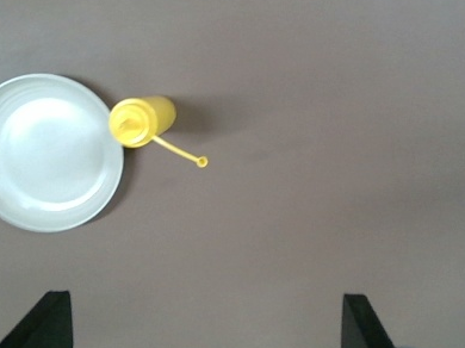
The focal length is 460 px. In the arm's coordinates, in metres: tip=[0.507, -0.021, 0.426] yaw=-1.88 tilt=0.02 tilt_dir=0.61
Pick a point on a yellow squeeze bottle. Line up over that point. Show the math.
Yellow squeeze bottle: pixel (142, 119)
Spot straight below the gripper: (237, 148)
Offset right in the image ≈ -0.089 m
Offset up in the image ≈ 0.047 m
Image right, in the arm's axes = (cos(yaw), sin(yaw)) = (cos(-1.88), sin(-1.88)) = (-0.304, -0.953)
Image up, in the arm's axes = (-sin(yaw), cos(yaw)) = (0.953, -0.304)
Move = offset right · image right + offset up · image up = -0.089 · (-0.304, -0.953) + 0.047 · (0.953, -0.304) = (0.072, 0.071) m
New position = tip + move = (0.507, -0.021) + (0.072, 0.071) = (0.579, 0.050) m
Length of the move = √(0.072² + 0.071²) = 0.101 m
Lined up before moving (within 0.02 m)? 0.101 ≥ 0.02, so no
